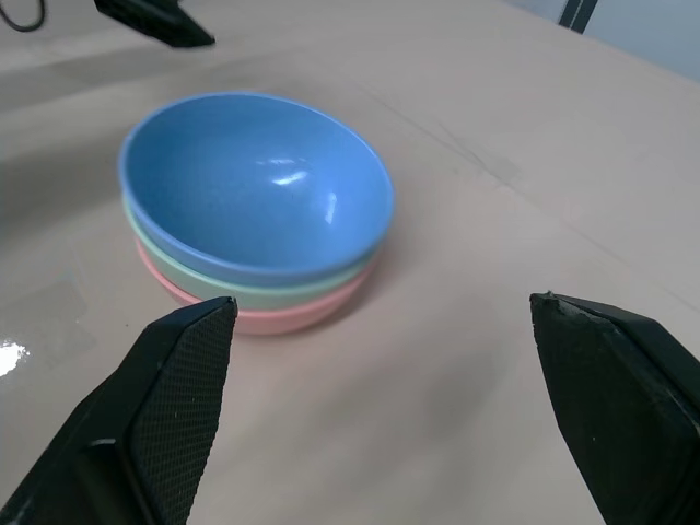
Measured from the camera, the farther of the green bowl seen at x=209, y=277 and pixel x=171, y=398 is the green bowl seen at x=209, y=277.
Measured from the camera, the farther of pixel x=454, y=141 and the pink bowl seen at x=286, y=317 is pixel x=454, y=141.
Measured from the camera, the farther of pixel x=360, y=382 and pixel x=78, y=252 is pixel x=78, y=252.
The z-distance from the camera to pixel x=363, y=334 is 26.2 cm.
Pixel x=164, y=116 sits 24.3 cm from the camera.
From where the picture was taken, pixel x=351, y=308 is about 27.3 cm away.
